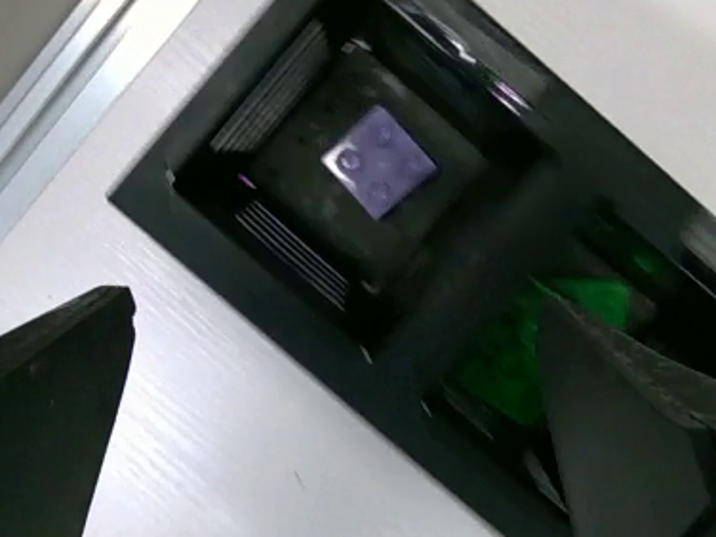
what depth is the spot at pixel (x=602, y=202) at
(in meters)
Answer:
approx. 0.205 meters
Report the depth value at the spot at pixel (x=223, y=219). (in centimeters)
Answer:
approx. 21.3 centimeters
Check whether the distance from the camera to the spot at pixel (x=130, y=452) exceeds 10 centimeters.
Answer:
yes
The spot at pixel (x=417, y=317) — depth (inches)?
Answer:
approx. 8.2 inches
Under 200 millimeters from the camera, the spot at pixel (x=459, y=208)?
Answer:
no
